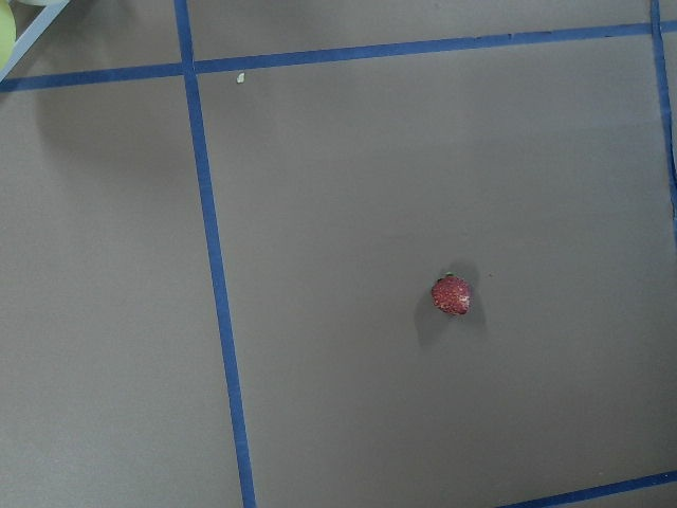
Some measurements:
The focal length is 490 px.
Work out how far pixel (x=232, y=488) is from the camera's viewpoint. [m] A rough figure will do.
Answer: I'd say 0.39 meters.
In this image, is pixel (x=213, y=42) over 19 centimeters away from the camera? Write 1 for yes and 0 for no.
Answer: 1
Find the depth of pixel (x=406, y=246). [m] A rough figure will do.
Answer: Looks like 0.41 meters.
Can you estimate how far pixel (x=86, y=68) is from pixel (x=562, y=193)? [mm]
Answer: approx 397 millimeters
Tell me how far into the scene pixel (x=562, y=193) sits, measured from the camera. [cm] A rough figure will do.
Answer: Approximately 42 centimeters.
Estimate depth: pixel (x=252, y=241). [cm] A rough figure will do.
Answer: About 39 centimeters from the camera.
